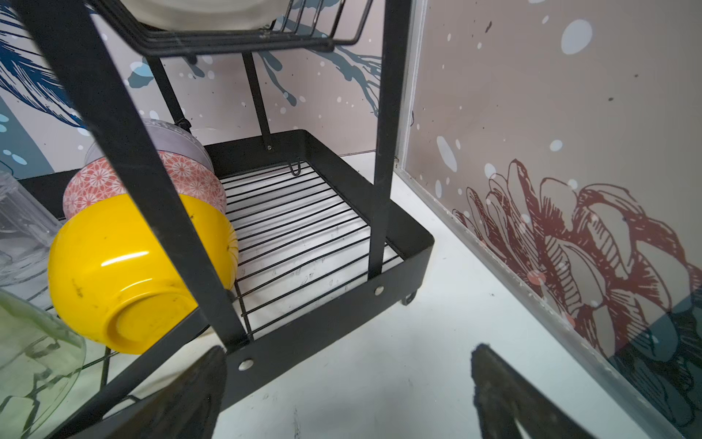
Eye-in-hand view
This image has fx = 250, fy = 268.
Suppose you trimmed away the right half of the picture. Would most of the yellow bowl at (x=120, y=295) remain? Answer: yes
Sliding the yellow bowl at (x=120, y=295) straight sideways out of the frame, which way is the shorter trip, left or right? Answer: left
